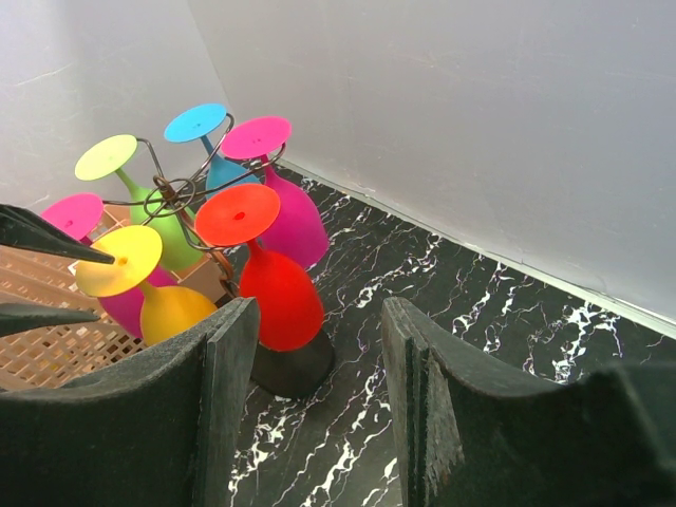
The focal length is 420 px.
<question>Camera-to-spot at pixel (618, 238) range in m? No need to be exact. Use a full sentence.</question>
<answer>From where the picture was taken, the spot at pixel (618, 238) is about 0.55 m away.</answer>
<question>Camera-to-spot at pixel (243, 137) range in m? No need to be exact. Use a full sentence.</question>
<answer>From where the picture was taken, the spot at pixel (243, 137) is about 0.43 m away.</answer>
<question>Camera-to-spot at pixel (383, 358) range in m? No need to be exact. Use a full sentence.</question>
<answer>From where the picture was taken, the spot at pixel (383, 358) is about 0.61 m away.</answer>
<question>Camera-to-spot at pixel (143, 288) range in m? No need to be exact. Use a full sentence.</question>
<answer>From where the picture was taken, the spot at pixel (143, 288) is about 0.37 m away.</answer>
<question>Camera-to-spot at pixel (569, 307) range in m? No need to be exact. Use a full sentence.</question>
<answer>From where the picture was taken, the spot at pixel (569, 307) is about 0.61 m away.</answer>
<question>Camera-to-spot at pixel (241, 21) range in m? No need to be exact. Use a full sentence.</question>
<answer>From where the picture was taken, the spot at pixel (241, 21) is about 0.79 m away.</answer>
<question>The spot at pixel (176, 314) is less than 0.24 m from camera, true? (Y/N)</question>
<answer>N.</answer>
